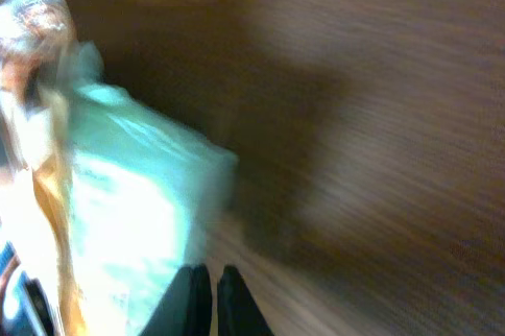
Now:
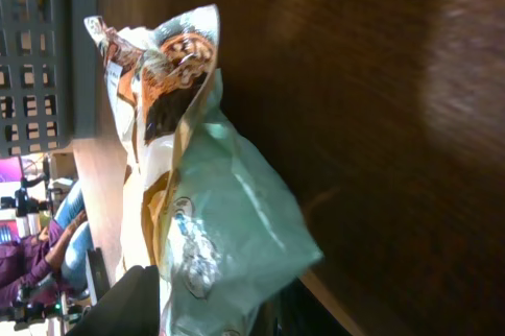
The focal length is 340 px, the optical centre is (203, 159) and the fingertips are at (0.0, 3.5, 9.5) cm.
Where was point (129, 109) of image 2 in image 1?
[9, 96]
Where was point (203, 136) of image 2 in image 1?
[90, 104]
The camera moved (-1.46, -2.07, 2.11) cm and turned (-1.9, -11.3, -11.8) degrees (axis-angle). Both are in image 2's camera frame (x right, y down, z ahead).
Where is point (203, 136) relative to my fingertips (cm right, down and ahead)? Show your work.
Same point in image 1: (90, 104)
Lens distortion: small
Without the rotation = (90, 104) rotated by (1.9, 11.3, 11.8) degrees = (174, 80)
Parallax in y = 80 - 136 = -56 px
Pixels from centre = 80 - 159 = -79 px
Depth = (focal length · move down - pixels from centre · move ahead) / parallax = (340 · (-2.07) - (-79) · 2.11) / (-56) = (-703.8 - (-166.69)) / (-56) = -537.11 / (-56) = 9.6 cm
Right of the camera = (x - centre x) · depth / focal length = (203 - 203) · 9.6 / 340 = 0.0 cm
Down from the camera = (y - centre y) · depth / focal length = (136 - 159) · 9.6 / 340 = -0.6 cm
Offset = (right, down, depth) - fingertips = (0.0, -0.6, 9.6) - (0.0, 3.5, 9.5) = (0.0, -4.1, 0.1) cm
Between the fingers? no
